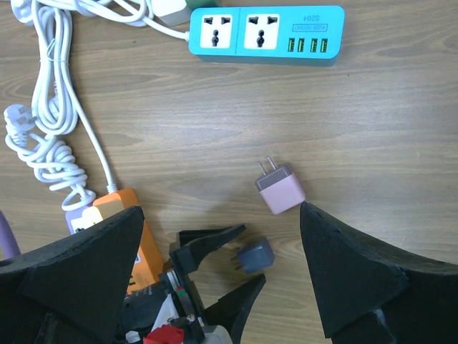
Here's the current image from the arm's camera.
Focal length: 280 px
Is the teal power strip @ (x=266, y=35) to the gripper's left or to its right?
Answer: right
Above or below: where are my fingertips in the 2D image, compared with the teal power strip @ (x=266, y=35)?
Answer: below
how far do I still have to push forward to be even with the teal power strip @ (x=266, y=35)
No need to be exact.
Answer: 21 cm
